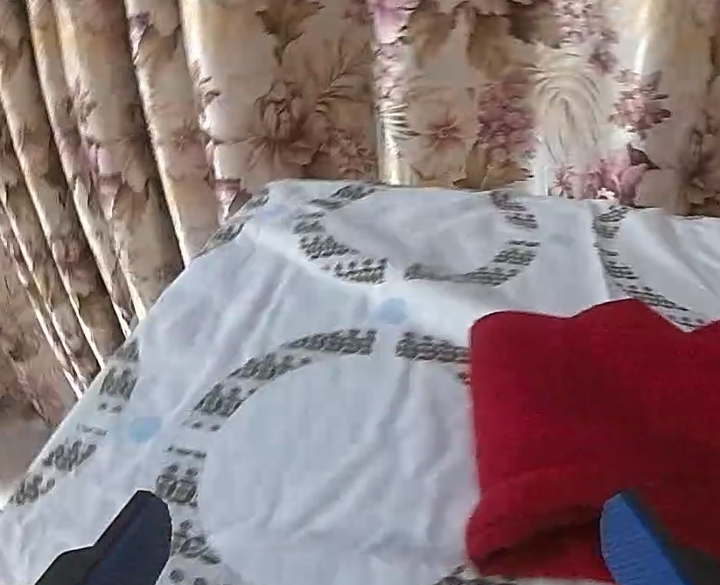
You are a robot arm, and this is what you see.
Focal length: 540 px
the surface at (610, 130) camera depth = 45.6 cm
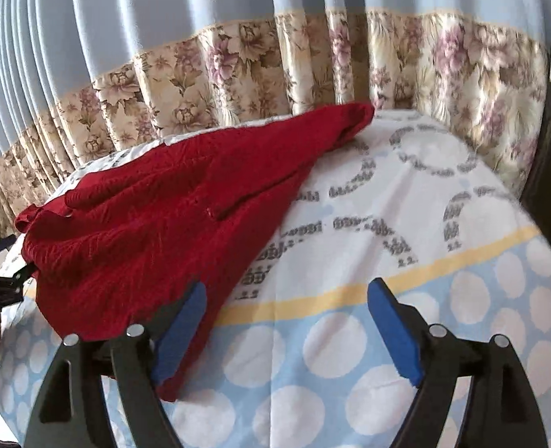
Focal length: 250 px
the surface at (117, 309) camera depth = 19.6 cm
